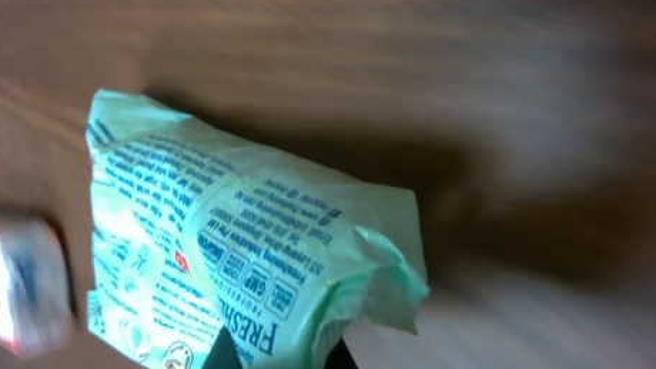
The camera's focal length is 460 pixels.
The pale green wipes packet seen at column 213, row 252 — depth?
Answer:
Maybe 8.7 centimeters.
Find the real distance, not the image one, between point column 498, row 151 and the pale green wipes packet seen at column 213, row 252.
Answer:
approx 6.1 centimeters
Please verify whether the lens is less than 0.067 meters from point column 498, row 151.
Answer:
No.
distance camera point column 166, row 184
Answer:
About 10.4 centimeters.
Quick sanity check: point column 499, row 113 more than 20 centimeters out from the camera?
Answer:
No.
